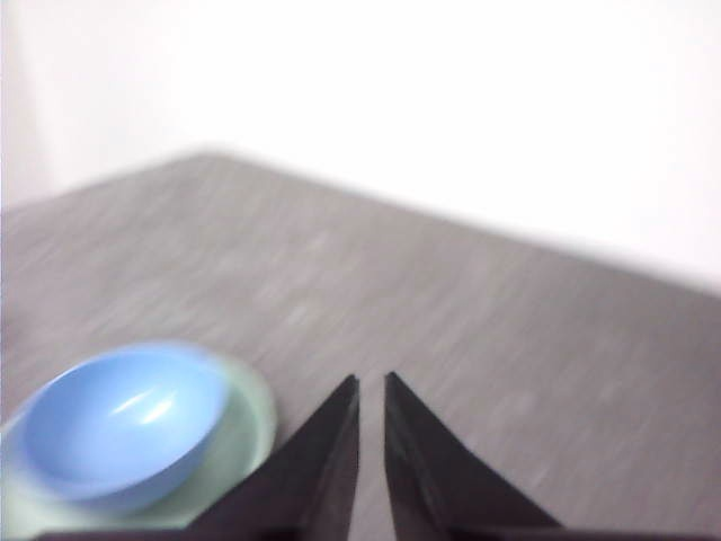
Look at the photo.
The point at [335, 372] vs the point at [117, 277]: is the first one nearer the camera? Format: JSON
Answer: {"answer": true}
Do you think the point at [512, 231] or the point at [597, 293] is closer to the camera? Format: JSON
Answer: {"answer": "point at [597, 293]"}
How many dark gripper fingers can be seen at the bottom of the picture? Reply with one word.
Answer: Two
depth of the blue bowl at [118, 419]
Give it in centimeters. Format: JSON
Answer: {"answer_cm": 40.1}
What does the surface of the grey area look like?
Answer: Mottled, with faint lighter patches
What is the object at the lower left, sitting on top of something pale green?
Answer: A blue bowl
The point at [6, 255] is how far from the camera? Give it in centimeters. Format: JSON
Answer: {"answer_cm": 64.4}
